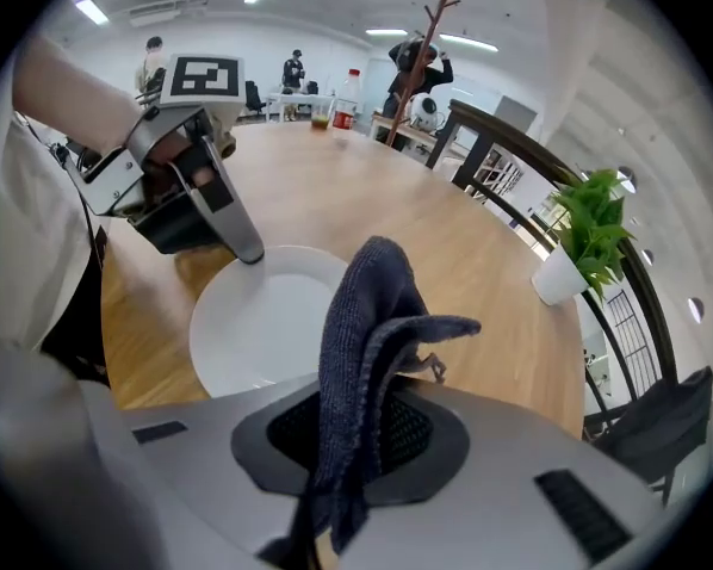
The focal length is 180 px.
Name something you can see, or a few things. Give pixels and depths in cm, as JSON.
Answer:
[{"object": "dark blue cloth", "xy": [366, 373], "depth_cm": 7.1}, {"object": "plate", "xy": [265, 328], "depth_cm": 13.0}]

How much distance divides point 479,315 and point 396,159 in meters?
0.515

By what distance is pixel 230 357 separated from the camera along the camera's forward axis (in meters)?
0.110

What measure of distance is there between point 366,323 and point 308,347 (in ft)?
0.236

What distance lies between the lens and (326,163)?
0.343m

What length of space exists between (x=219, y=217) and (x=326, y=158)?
0.351 metres

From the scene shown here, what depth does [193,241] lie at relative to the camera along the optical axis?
0.129m

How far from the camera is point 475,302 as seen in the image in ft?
0.692

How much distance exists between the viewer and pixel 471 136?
9.814 feet

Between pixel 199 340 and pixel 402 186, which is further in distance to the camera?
pixel 402 186

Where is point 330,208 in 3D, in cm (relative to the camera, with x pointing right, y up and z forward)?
(-3.7, 11.1, 24.7)

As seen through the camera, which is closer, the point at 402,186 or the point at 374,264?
the point at 374,264

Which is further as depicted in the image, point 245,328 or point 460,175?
point 460,175

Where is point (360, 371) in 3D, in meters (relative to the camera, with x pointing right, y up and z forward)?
(0.002, -0.036, 0.071)

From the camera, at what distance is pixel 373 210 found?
0.271m

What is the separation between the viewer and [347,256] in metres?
0.200

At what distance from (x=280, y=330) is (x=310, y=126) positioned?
760 mm

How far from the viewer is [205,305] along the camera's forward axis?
0.398ft
